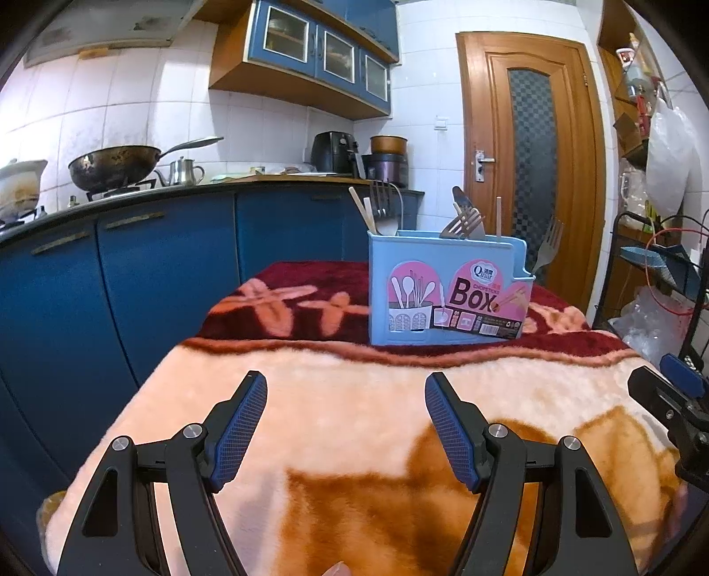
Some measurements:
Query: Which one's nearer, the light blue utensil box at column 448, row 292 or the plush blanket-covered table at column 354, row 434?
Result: The plush blanket-covered table
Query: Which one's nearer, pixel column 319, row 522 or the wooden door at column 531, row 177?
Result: Pixel column 319, row 522
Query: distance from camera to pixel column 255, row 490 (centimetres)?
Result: About 12.0 centimetres
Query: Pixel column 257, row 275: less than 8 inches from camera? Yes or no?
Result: No
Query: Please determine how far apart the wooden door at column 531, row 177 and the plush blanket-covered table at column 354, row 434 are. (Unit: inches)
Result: About 60.8 inches
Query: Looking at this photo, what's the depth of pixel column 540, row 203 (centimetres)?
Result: About 112.6 centimetres
